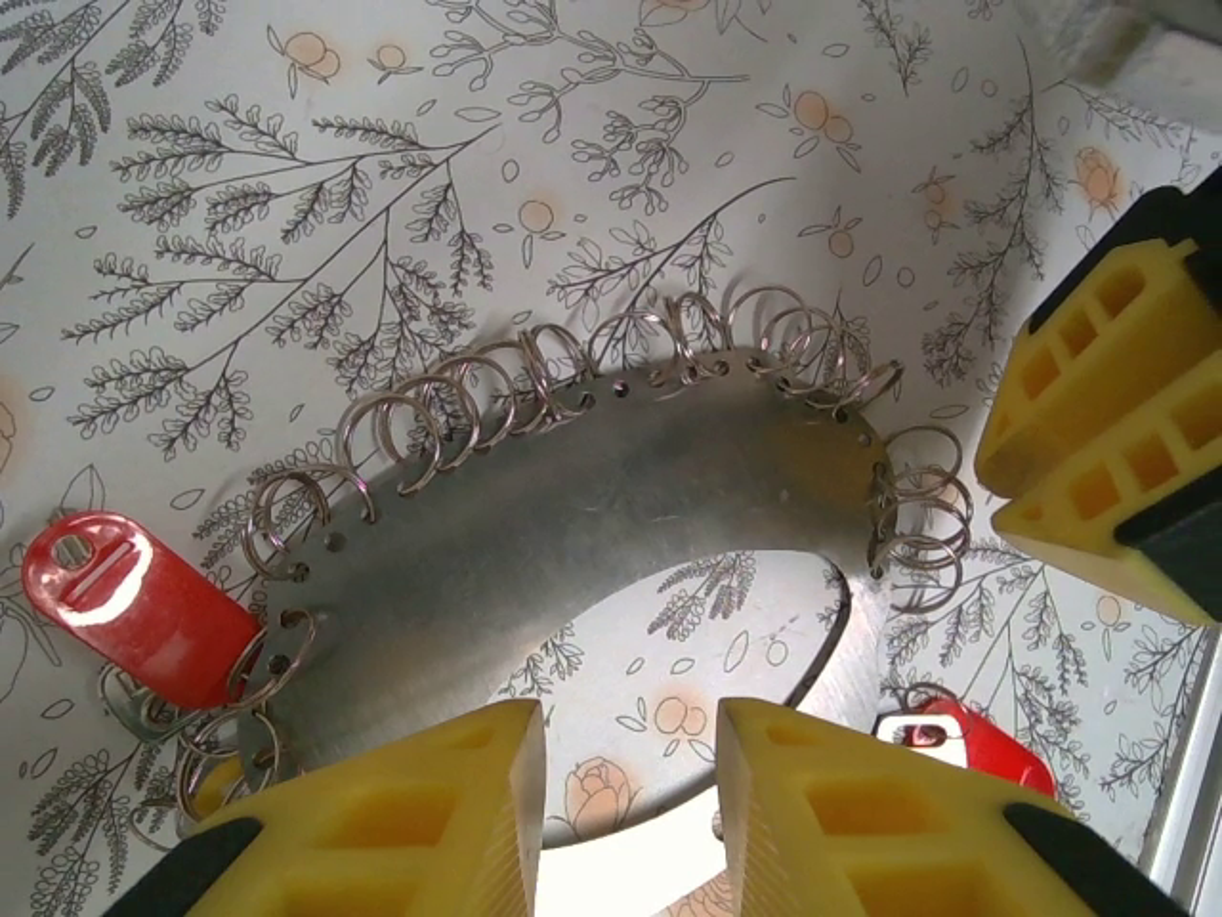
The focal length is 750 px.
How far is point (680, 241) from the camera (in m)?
0.203
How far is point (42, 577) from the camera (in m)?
0.142
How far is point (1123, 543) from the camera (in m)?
0.132
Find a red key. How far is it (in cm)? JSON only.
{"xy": [995, 753], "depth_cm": 19.9}
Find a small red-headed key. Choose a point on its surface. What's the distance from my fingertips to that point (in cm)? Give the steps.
Where the fingertips would meet: at (631, 732), depth: about 9.4 cm
Small red-headed key: at (125, 597), depth: about 14.5 cm
Ahead = object depth - fingertip depth = 14.5 - 9.4 = 5.1 cm
Right of the fingertips: about -9.9 cm
Down from the fingertips: about -0.7 cm
Total distance = sqrt(ahead^2 + right^2 + down^2) = sqrt(5.1^2 + (-9.9)^2 + (-0.7)^2) = 11.2 cm
